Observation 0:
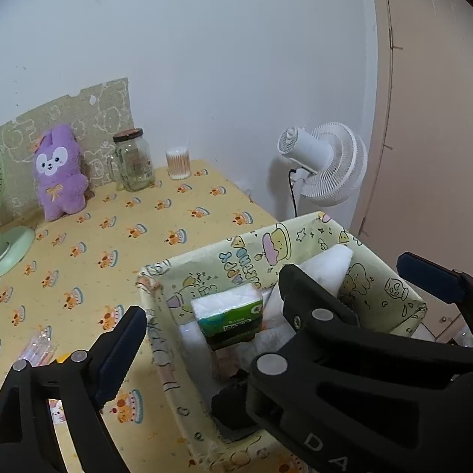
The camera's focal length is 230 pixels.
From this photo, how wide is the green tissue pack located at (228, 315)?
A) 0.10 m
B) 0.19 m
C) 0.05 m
C
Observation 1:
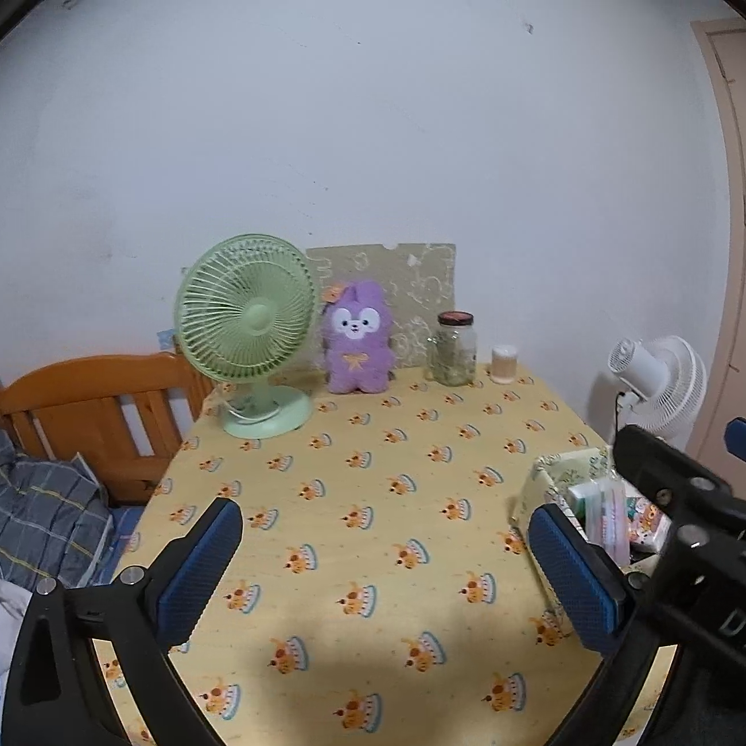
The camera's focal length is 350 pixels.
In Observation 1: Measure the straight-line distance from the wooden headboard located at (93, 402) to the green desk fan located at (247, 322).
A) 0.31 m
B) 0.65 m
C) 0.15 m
B
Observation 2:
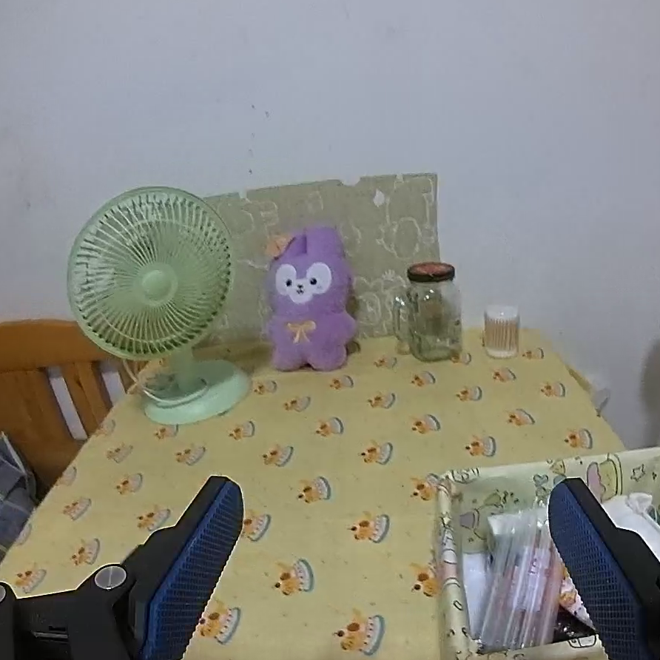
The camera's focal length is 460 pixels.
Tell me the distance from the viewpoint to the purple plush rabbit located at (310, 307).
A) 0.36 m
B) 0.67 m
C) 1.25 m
B
